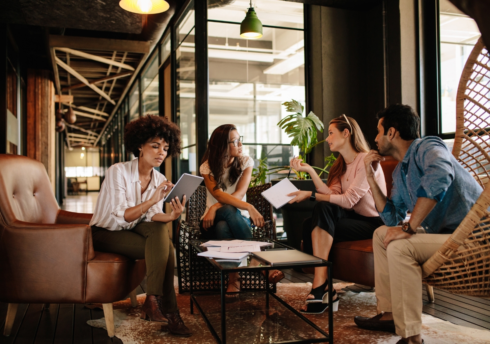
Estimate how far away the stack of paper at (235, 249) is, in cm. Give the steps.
Endpoints: (197, 254), (272, 243)
True span ~ 37.2 cm
Span in the image = sqrt((272 - 197)**2 + (254 - 243)**2) = 76 px
Focal length ~ 400 px
Distance from the camera = focal length * true span / span in the image = 400 * 37.2 / 76 = 195.8 cm
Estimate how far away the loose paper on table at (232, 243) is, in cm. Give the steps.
Endpoints: (200, 244), (273, 243)
True span ~ 38.2 cm
Span in the image = sqrt((273 - 200)**2 + (244 - 243)**2) = 73 px
Distance from the camera = focal length * true span / span in the image = 400 * 38.2 / 73 = 209.3 cm
